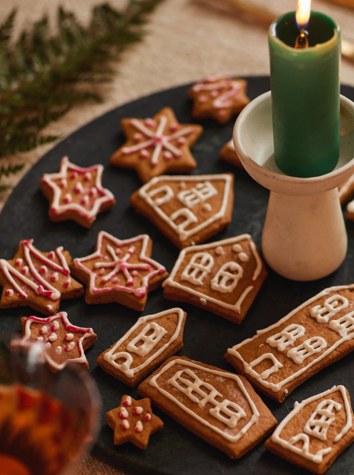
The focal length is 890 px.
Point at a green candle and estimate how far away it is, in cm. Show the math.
Location: (305, 95)
Edges: (307, 175), (311, 13)
Size in the image = √((311 - 307)² + (175 - 13)²) = 162 px
Actual size ≈ 9.6 cm
Depth = focal length × actual size / size in the image = 890 × 9.6 / 162 = 52.7 cm
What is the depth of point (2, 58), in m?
0.825
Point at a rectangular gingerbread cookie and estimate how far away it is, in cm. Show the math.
Location: (210, 403)
Edges: (153, 373), (267, 434)
Size in the image = √((267 - 153)² + (434 - 373)²) = 129 px
Actual size ≈ 8.0 cm
Depth = focal length × actual size / size in the image = 890 × 8.0 / 129 = 55.2 cm
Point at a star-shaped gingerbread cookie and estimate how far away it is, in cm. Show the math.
Location: (119, 270)
Edges: (71, 270), (165, 270)
Size in the image = 165 - 71 = 94 px
Actual size ≈ 6.6 cm
Depth = focal length × actual size / size in the image = 890 × 6.6 / 94 = 62.5 cm
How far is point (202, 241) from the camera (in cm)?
65.0
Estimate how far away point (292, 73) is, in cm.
51.4
